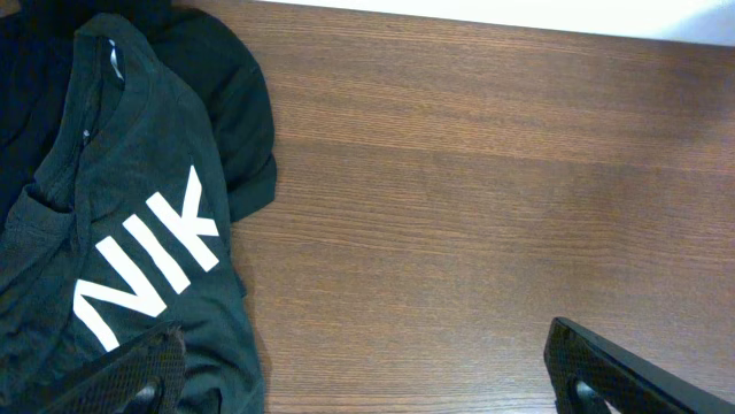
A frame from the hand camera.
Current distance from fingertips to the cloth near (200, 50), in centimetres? 38cm, roughly.
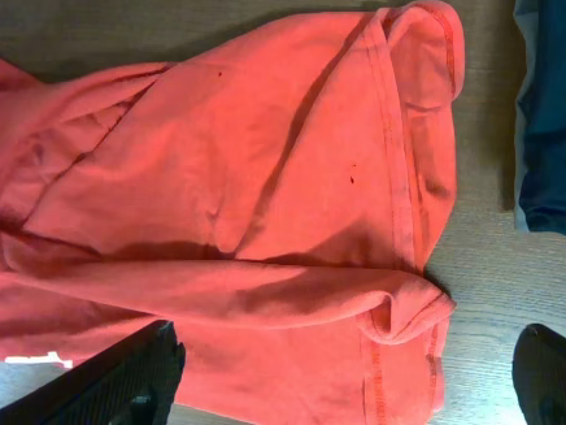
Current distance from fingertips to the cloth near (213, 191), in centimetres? 26cm, roughly.
